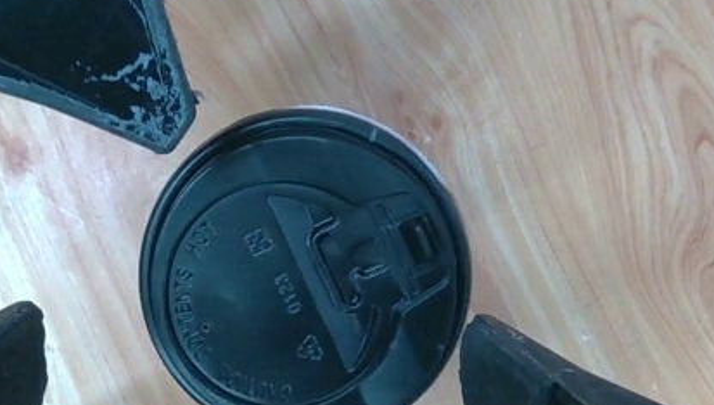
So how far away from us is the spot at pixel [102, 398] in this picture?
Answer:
12.0 in
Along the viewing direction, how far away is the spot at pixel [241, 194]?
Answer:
7.4 in
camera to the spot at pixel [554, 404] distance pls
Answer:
3.8 in
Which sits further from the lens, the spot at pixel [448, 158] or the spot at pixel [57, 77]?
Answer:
The spot at pixel [448, 158]
